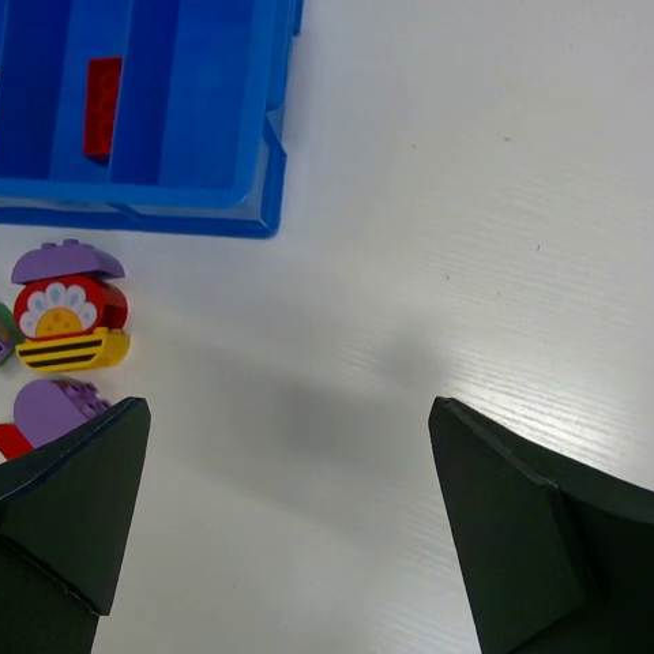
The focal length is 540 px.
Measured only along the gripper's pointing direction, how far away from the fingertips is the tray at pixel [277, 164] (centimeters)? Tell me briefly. Roughly 21 cm ahead of the tips.
